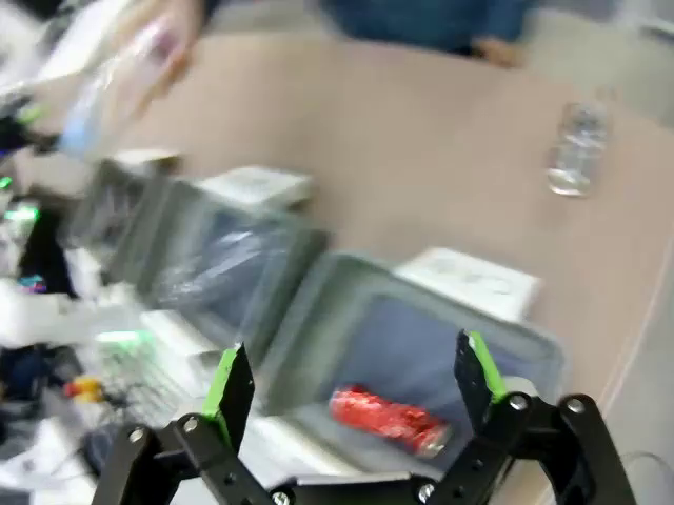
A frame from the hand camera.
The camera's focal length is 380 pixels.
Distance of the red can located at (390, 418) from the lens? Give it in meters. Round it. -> 0.41 m
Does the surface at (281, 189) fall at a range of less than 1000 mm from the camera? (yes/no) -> yes
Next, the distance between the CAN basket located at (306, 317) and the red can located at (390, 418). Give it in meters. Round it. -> 0.15 m
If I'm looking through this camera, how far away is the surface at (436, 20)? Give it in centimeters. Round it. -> 56 cm
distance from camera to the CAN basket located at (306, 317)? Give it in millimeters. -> 442 mm
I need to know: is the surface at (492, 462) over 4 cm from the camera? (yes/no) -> yes
